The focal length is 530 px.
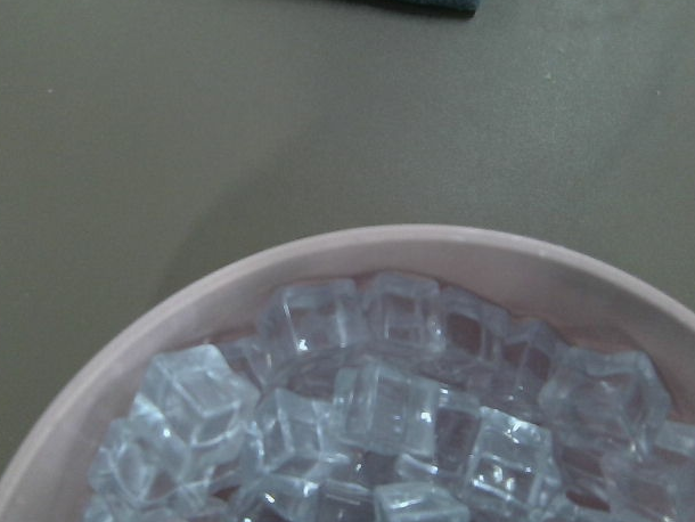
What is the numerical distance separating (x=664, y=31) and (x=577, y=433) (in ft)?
0.583

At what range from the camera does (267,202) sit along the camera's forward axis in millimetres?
216

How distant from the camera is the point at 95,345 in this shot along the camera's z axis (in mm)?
211

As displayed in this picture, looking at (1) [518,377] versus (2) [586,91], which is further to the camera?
(2) [586,91]

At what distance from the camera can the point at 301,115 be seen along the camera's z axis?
220 mm

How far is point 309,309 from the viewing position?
0.527 feet

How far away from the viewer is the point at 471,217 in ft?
0.705

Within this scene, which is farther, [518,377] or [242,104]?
[242,104]

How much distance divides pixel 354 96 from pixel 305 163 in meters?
0.035

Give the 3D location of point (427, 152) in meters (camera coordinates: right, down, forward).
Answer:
(0.033, -0.045, 0.218)

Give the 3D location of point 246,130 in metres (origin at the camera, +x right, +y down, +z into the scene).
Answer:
(-0.042, -0.054, 0.219)

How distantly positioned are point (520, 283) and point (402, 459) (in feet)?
0.218

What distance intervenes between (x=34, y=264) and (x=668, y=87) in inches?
10.74

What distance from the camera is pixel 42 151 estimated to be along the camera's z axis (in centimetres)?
21.9

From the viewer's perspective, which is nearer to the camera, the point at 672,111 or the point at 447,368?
the point at 447,368

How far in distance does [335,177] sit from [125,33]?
10.9 cm

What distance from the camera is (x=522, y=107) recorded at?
219mm

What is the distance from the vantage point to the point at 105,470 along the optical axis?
14.5 centimetres

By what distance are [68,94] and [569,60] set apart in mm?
211

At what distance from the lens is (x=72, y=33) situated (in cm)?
22.4

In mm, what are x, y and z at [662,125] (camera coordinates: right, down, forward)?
(131, -56, 218)
